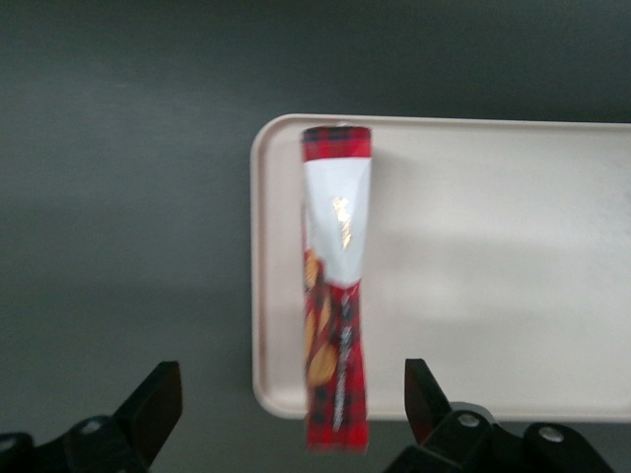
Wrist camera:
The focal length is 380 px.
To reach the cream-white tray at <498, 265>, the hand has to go right.
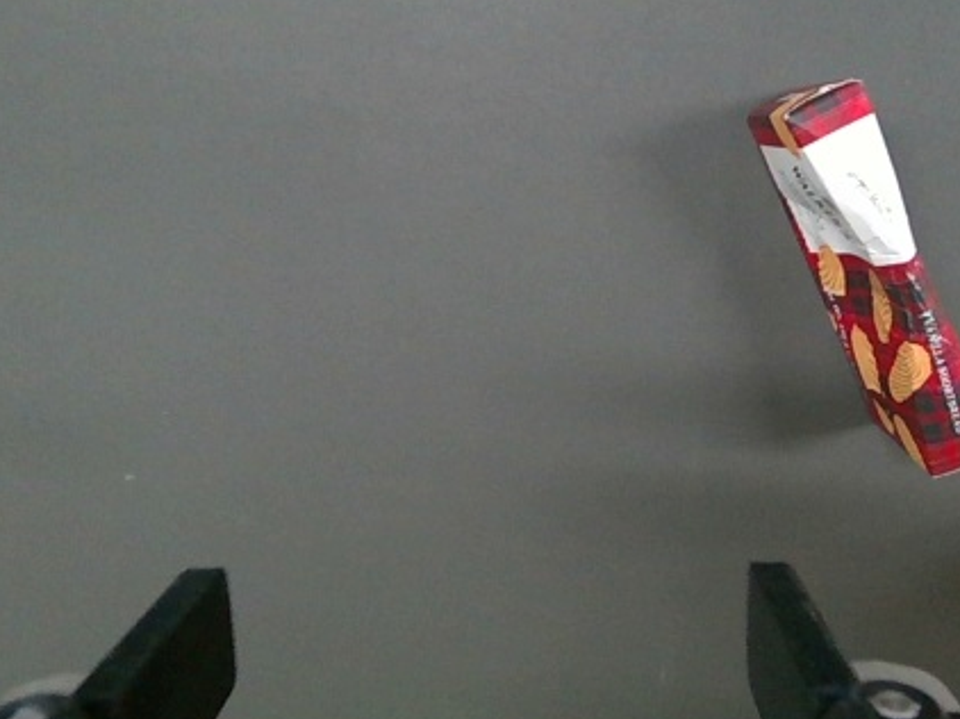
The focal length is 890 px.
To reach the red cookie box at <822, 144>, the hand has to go right.
